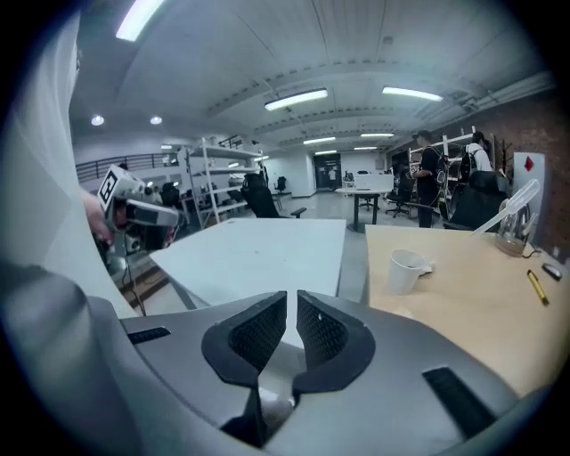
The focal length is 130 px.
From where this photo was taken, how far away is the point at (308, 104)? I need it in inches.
102.9
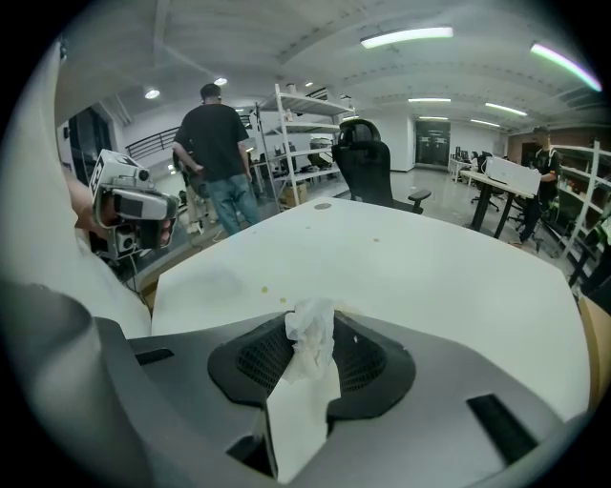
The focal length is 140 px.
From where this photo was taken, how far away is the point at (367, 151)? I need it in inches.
26.9
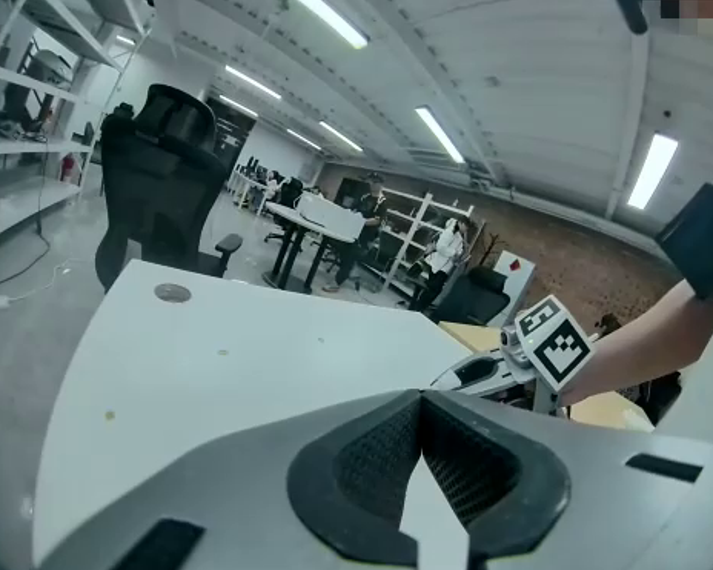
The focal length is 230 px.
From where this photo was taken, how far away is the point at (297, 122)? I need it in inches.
197.0
